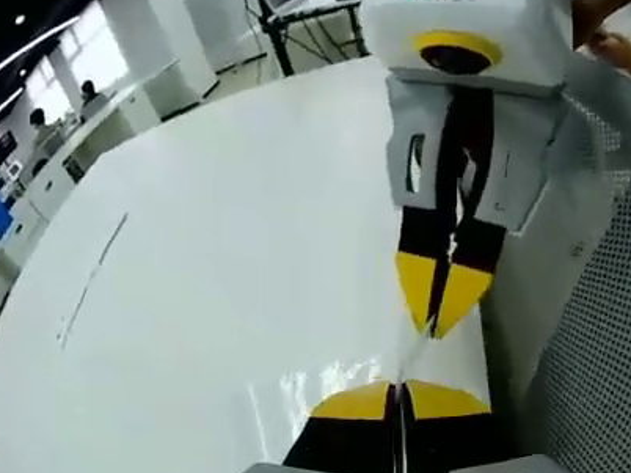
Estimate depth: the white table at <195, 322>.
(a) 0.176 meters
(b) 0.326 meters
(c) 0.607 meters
(b)
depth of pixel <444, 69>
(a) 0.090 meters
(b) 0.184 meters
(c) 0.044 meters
(a)
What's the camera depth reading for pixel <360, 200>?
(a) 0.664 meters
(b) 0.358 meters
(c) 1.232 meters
(b)
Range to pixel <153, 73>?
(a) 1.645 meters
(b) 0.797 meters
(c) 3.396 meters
(c)
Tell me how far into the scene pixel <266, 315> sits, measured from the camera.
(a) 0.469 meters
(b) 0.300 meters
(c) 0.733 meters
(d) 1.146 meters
(b)
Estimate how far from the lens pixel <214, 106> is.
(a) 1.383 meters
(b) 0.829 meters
(b)
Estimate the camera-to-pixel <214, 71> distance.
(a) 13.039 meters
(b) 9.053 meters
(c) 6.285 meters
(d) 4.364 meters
(d)
